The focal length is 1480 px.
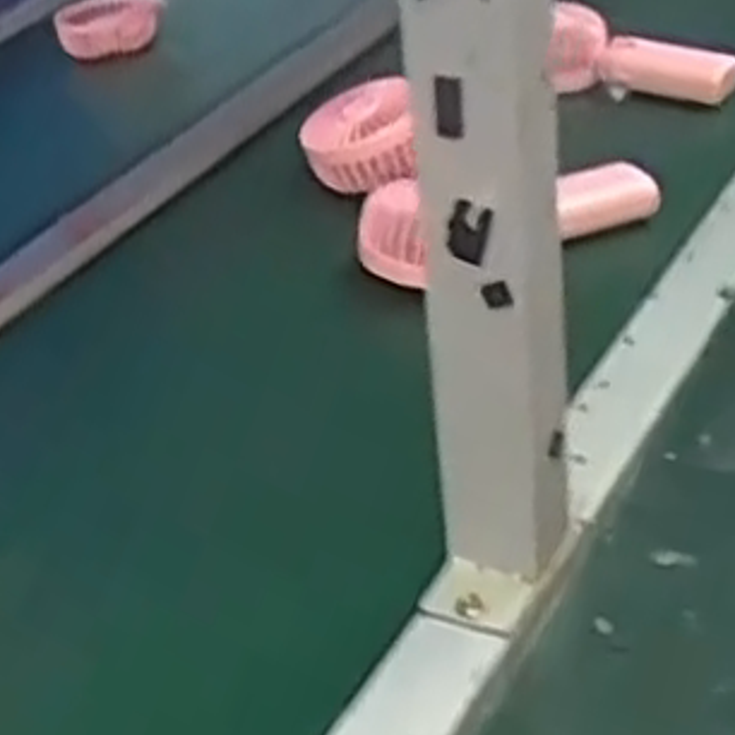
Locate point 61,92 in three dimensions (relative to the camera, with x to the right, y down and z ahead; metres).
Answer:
(-0.271, -0.243, 1.295)

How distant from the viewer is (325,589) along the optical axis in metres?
0.714

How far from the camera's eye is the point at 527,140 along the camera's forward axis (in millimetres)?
518

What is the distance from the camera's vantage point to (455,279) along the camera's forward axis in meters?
0.553

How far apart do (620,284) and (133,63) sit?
1.785 ft

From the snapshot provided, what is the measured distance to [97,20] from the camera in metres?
1.275

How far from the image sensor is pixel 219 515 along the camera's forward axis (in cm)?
77.0

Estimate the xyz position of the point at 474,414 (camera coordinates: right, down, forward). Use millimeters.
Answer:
(42, 19, 591)

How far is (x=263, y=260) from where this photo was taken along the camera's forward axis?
88.6 centimetres

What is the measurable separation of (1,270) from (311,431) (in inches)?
9.35

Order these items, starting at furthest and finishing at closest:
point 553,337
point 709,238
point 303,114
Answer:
point 303,114 → point 709,238 → point 553,337

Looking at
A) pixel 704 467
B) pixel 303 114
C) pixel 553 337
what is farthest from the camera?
pixel 303 114

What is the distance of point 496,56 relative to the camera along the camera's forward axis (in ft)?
1.638

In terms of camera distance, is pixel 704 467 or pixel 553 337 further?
pixel 704 467

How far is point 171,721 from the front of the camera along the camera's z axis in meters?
0.677

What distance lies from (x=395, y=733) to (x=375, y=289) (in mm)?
347

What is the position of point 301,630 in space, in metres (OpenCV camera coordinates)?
(-0.032, 0.126, 0.702)

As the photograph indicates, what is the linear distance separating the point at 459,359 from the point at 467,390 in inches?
0.59

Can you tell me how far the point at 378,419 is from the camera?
75.5cm

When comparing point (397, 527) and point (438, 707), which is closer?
point (438, 707)

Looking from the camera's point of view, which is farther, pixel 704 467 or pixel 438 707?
pixel 704 467

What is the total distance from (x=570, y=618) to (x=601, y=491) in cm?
10.0

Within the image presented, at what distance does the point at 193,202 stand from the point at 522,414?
41.7 centimetres
